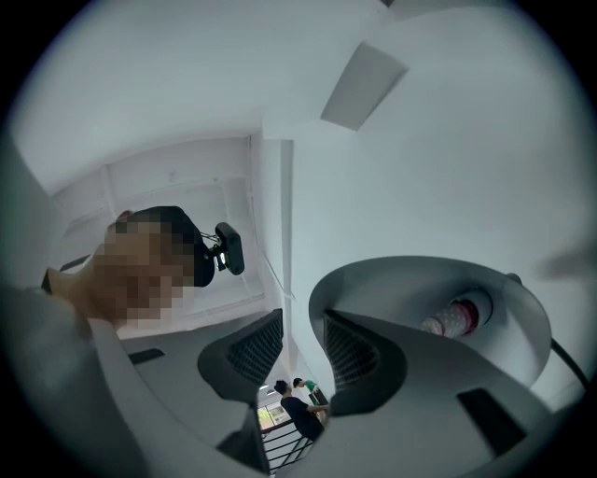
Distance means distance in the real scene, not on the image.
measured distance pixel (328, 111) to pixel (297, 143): 0.432 m
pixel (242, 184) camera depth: 1.490 m
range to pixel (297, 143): 0.628 m
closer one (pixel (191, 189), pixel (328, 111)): pixel (328, 111)
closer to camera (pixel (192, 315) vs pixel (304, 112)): pixel (304, 112)
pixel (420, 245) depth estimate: 0.267 m
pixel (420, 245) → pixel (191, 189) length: 1.841 m
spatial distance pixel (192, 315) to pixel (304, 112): 3.403 m
